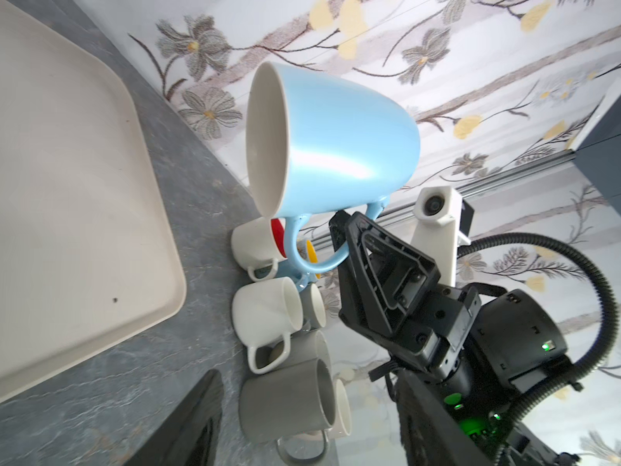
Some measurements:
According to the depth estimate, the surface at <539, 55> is 54 cm from the camera.
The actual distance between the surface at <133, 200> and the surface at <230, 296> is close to 19 cm.
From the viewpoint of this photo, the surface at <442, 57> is 51 cm away.
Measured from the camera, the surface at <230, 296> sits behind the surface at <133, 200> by 13 cm.
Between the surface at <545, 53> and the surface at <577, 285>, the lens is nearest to the surface at <545, 53>.
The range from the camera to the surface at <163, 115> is 39 cm.
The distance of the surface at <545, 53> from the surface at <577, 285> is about 57 cm.
